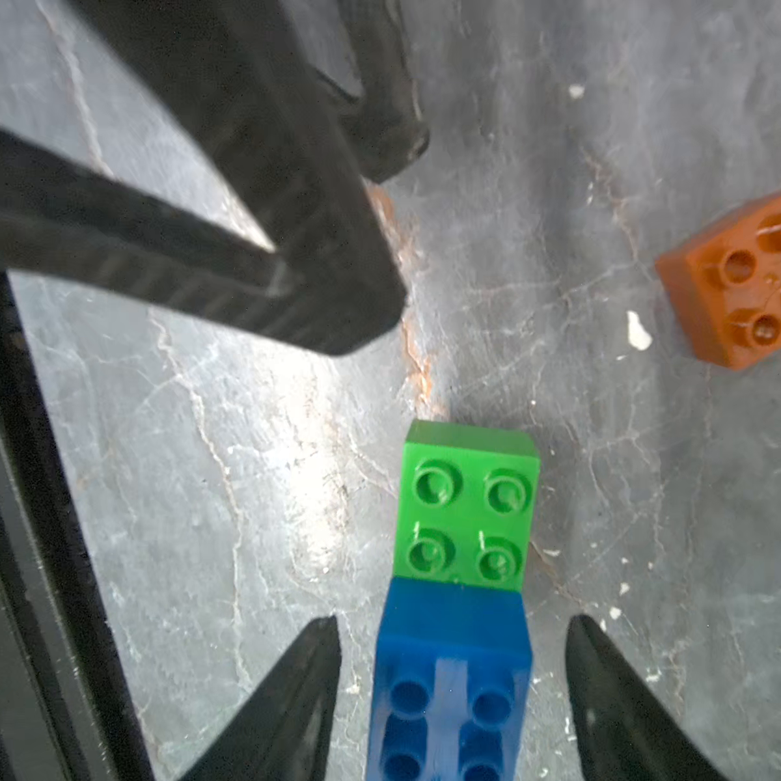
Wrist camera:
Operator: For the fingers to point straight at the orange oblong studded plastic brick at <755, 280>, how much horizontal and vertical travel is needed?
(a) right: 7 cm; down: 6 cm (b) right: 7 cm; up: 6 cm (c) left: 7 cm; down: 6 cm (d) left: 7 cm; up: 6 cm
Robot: (b)
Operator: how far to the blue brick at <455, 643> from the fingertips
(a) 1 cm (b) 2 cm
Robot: (a)
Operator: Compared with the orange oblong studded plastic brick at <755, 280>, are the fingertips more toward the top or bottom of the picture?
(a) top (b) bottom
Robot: (b)
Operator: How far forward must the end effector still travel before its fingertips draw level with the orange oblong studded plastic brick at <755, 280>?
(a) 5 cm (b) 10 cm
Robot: (a)
